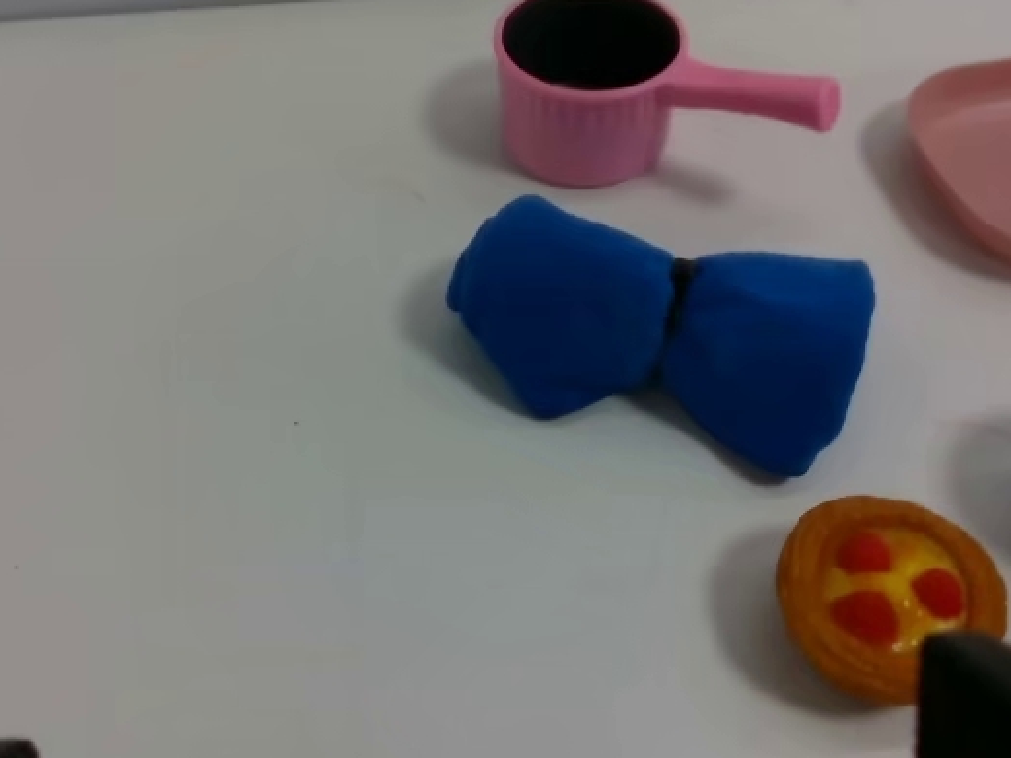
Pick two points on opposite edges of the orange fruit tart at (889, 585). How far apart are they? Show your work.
Real size ≈ 7.1 cm
Edges: (800, 650), (965, 530)
Size in the image = sqrt((965 - 800)^2 + (650 - 530)^2) = 204 px
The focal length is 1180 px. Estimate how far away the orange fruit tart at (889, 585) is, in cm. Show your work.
Distance from the camera = focal length * real size / size in the image = 1180 * 7.1 / 204 = 41.1 cm
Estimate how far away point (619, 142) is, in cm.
56.2
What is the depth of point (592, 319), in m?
0.46
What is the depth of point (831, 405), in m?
0.43
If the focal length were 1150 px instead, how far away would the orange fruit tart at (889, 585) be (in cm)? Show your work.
Distance from the camera = focal length * real size / size in the image = 1150 * 7.1 / 204 = 40.0 cm
